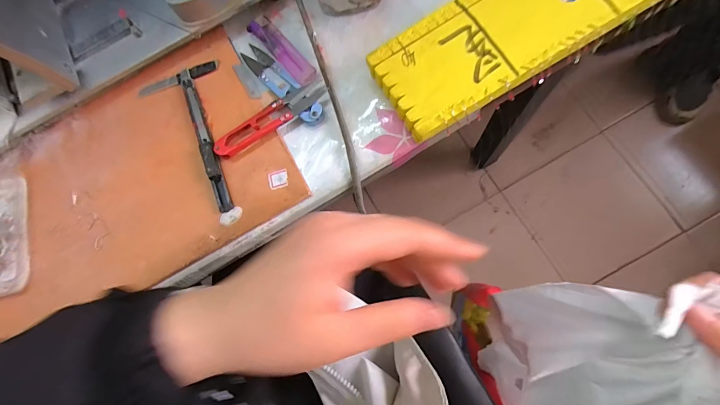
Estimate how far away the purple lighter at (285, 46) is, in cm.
31.2
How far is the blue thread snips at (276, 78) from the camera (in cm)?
30.4
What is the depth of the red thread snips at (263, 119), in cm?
29.7
